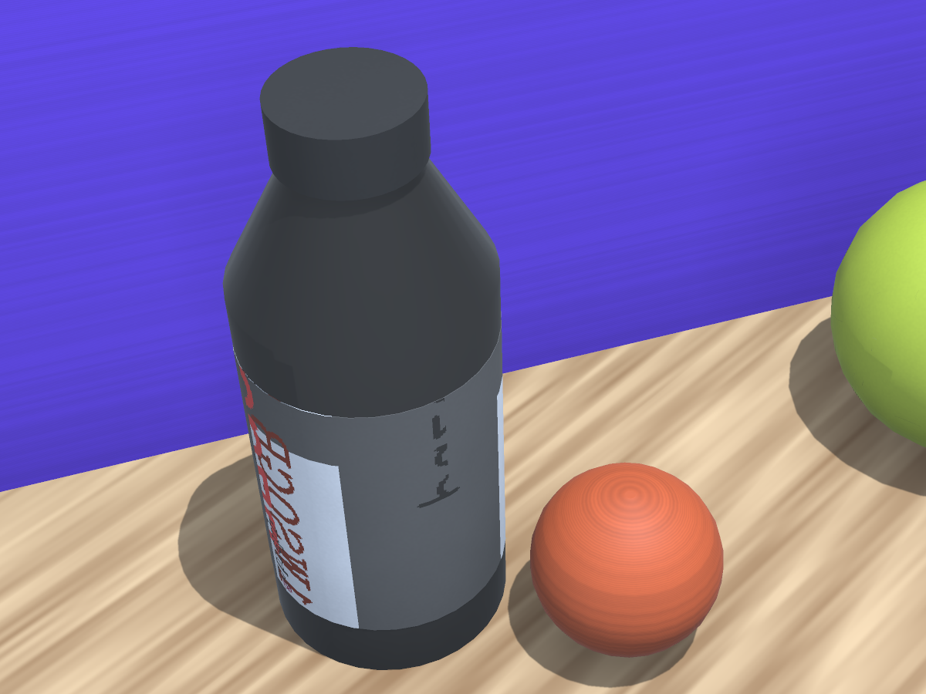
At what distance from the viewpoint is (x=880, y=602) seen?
351mm

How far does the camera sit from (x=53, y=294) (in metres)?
0.350

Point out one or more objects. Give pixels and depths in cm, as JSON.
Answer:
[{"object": "bottle", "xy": [370, 368], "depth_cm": 27.8}]

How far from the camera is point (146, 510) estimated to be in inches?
14.92

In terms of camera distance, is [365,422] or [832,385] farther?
[832,385]

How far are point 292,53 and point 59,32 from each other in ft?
0.163

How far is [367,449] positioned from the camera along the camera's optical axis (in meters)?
0.292

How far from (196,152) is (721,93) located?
129mm

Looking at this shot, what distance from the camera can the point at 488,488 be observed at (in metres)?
0.320

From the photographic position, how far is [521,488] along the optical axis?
38.0 centimetres

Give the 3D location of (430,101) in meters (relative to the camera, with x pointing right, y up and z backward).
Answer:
(-0.007, 0.056, -0.346)

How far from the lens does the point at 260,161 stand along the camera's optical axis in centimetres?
34.3

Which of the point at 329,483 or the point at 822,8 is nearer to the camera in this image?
the point at 329,483

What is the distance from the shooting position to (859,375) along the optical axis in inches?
14.38

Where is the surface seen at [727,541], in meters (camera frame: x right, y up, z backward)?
(0.064, -0.047, -0.366)

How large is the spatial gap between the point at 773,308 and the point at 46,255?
0.661 ft

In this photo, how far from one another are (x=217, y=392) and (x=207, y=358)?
0.012 metres

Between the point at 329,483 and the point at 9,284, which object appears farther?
the point at 9,284
